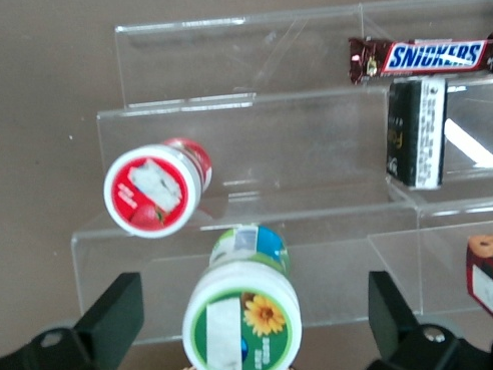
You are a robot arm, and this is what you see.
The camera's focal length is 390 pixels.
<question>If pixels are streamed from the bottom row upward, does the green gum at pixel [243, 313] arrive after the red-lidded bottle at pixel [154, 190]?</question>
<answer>no</answer>
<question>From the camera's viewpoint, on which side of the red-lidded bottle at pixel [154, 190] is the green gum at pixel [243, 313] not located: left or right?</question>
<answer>left</answer>
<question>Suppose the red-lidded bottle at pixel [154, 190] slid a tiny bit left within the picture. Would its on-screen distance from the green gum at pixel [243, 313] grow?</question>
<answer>yes</answer>
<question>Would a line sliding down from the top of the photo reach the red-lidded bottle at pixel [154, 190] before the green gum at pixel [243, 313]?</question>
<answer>yes</answer>
